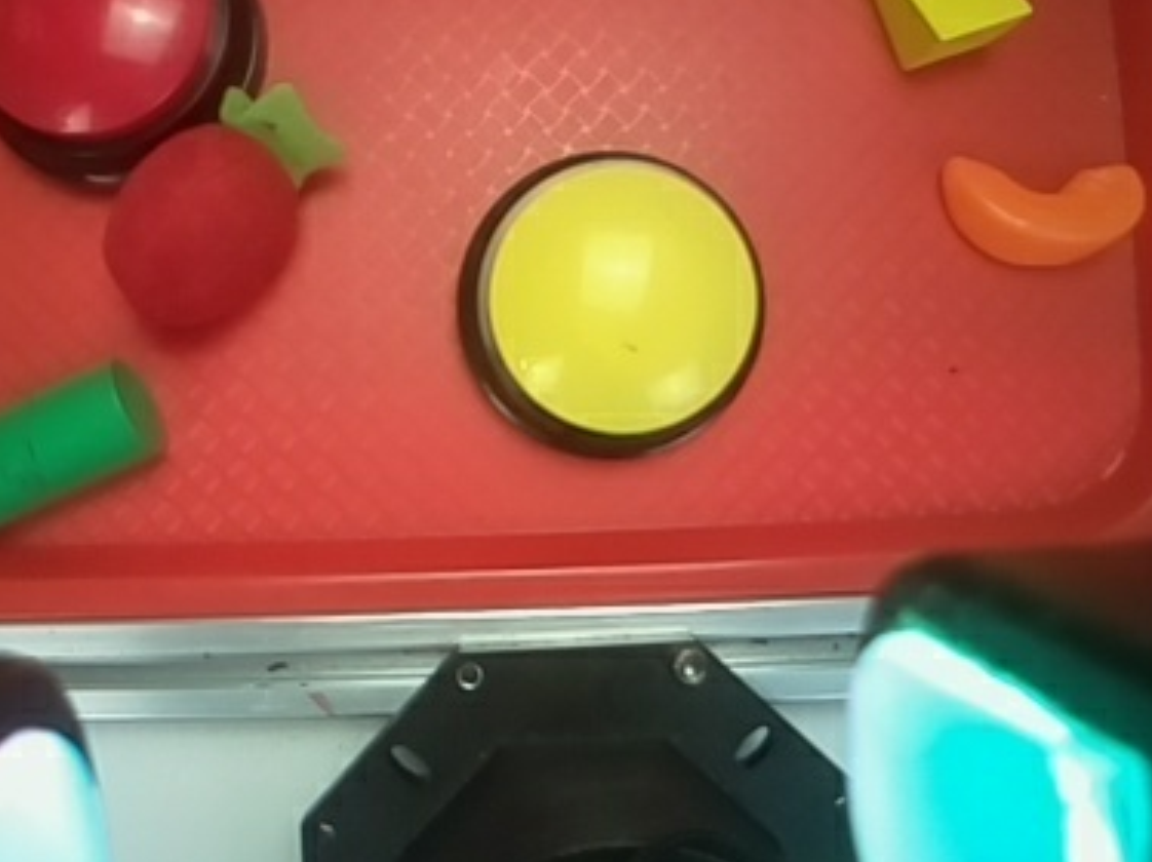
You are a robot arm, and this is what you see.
1. If the arm on the image's right takes whichever of the two is further right, which does it take, the green cylinder near (44, 447) or the orange crescent?
[1] the orange crescent [2] the green cylinder
1
2. Which of the matte red strawberry toy or the green cylinder near (44, 447) would a wiper moving upward from the image's bottom border reach sooner?
[1] the matte red strawberry toy [2] the green cylinder
2
3. If this photo were mirrored horizontally, which would appear on the right, the orange crescent or the red button near (97, 20)?
[1] the orange crescent [2] the red button
2
4. If the photo is revealed on screen with a downward wipe, which of the matte red strawberry toy or the red button near (97, 20) shows up first?
[1] the red button [2] the matte red strawberry toy
1
